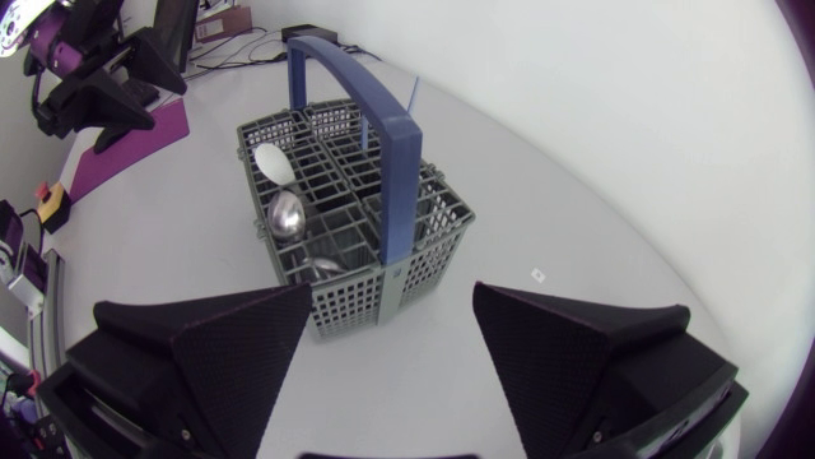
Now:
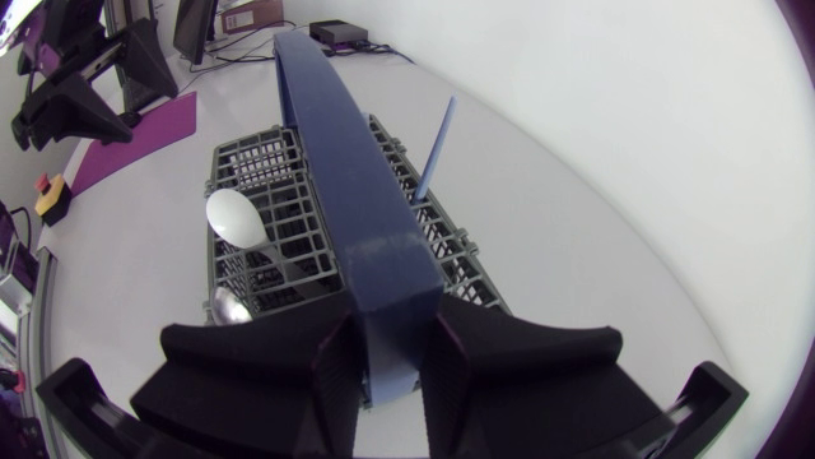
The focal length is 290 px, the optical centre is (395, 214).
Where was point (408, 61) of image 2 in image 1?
[376, 59]
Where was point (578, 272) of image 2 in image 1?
[538, 224]
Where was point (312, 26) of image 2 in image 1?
[284, 31]
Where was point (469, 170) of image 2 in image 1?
[436, 148]
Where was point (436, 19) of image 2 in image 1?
[400, 20]
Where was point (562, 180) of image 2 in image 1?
[519, 152]
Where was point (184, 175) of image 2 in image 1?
[185, 170]
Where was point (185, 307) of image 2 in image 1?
[202, 277]
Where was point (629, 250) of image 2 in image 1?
[586, 206]
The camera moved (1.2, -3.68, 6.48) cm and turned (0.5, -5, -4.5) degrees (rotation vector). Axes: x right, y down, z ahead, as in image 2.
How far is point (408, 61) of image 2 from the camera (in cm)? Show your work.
In image 1: (376, 59)
Lens distortion: too large to triangulate
Estimated depth: about 72.1 cm
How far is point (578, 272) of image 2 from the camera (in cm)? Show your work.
In image 1: (538, 224)
Lens distortion: too large to triangulate
Estimated depth: about 30.3 cm
